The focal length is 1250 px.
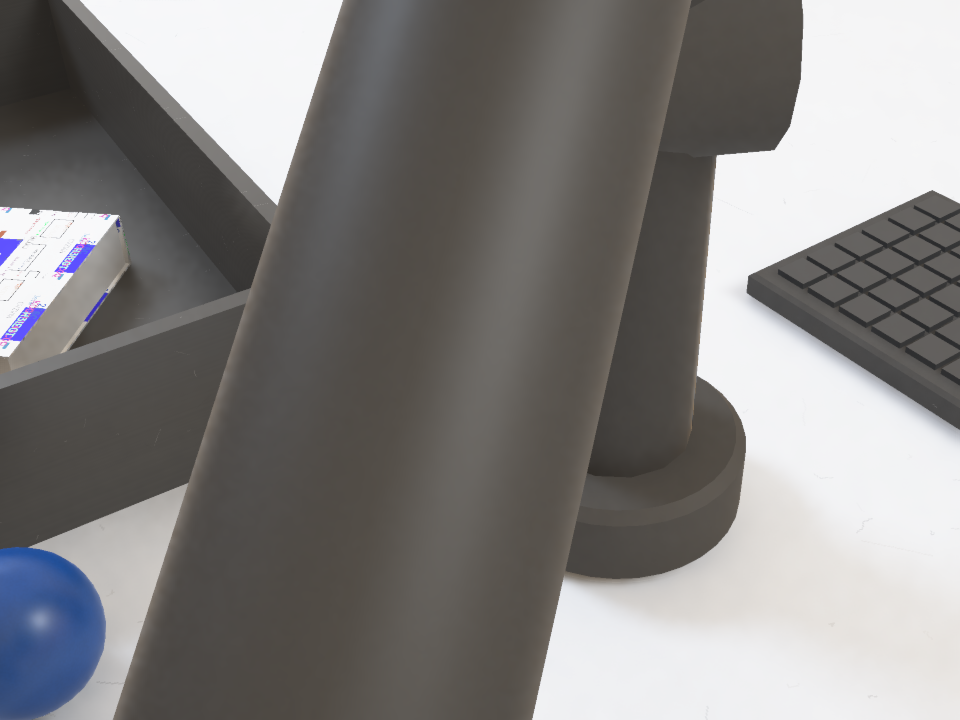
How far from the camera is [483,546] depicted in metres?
0.17

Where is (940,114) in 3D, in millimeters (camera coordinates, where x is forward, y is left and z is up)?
(743, -273, 146)

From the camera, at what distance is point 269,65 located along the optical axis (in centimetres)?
83.0

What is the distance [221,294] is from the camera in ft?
2.01

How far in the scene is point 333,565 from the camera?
16.1cm

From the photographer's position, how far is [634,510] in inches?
17.38

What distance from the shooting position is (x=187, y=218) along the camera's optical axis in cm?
65.1

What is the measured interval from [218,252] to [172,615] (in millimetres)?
468

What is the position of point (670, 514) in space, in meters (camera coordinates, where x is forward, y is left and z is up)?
(0.443, -0.067, -0.055)

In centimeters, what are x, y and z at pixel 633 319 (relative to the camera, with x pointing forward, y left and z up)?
(41.1, -5.0, 1.3)

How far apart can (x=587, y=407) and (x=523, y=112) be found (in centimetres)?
4.4

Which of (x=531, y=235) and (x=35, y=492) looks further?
(x=35, y=492)

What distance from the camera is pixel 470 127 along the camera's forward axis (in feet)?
0.59

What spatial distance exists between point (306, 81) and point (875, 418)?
445 millimetres

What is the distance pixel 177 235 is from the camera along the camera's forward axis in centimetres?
65.9

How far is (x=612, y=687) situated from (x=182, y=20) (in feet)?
2.11

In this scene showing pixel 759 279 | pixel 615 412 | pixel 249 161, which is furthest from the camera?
pixel 249 161

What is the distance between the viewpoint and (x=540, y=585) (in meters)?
0.18

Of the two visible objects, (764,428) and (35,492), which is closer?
(35,492)

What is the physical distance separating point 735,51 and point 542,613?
22.0cm

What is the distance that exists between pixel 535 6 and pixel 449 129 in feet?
0.08

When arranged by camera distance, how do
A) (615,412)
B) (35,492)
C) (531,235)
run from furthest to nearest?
1. (35,492)
2. (615,412)
3. (531,235)

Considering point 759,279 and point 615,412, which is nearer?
point 615,412
